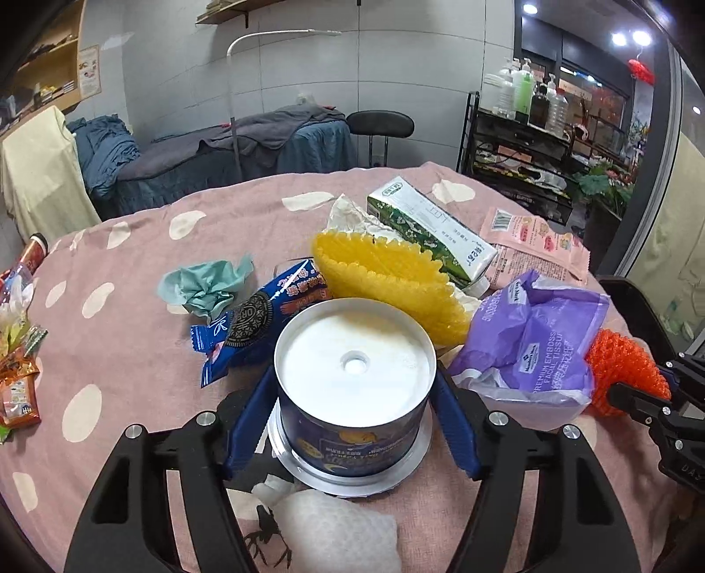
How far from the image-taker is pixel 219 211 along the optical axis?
35.6 centimetres

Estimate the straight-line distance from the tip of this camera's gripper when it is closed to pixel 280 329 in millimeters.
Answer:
49

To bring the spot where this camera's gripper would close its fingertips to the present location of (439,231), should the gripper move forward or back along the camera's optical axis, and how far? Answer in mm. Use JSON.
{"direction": "forward", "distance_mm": 86}

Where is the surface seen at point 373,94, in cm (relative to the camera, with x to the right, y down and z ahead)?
(10.0, -99.6, 106.6)

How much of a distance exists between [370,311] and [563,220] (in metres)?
0.821

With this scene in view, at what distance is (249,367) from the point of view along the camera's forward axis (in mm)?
171

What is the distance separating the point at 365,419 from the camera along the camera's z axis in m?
0.082

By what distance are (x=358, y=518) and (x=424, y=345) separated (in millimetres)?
79

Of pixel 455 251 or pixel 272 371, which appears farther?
pixel 455 251

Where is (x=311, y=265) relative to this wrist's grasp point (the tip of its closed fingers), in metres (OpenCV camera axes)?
(-0.023, -0.052, 0.021)

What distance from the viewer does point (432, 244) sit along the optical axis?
215 millimetres

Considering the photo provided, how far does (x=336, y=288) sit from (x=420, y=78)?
134.6cm

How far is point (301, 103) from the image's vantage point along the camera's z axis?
1178mm

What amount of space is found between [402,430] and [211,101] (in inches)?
81.03

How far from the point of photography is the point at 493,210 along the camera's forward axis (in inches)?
10.92

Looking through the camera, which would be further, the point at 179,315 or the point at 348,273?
the point at 179,315

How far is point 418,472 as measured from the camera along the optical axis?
12.3cm

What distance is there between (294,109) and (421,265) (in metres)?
1.183

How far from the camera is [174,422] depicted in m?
0.145

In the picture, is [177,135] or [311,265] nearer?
[311,265]

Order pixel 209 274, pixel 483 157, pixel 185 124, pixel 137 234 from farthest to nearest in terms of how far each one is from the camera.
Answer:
pixel 185 124 > pixel 483 157 > pixel 137 234 > pixel 209 274

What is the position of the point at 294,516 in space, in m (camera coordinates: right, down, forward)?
(-0.025, 0.091, 0.083)

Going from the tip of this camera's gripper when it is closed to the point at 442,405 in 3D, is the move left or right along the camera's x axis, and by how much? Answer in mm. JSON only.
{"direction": "right", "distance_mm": 33}

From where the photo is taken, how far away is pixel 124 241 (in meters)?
0.355

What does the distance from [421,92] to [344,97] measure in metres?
0.394

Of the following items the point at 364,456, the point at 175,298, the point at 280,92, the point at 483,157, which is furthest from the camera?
the point at 280,92

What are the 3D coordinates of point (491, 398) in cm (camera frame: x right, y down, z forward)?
(6.4, 4.8, 10.8)
